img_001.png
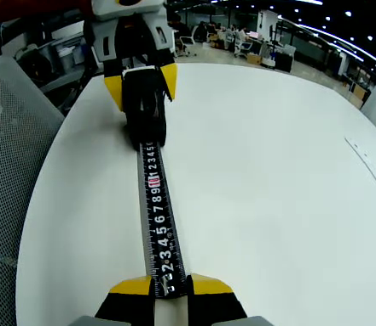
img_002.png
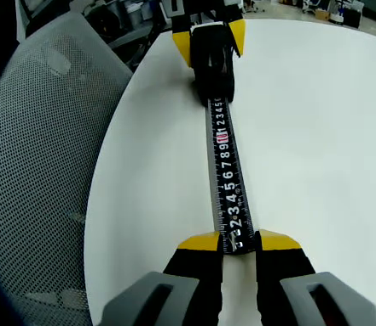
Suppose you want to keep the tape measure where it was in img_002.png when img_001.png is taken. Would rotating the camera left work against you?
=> No
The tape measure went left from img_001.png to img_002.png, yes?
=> No
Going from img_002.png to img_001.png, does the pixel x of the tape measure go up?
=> No
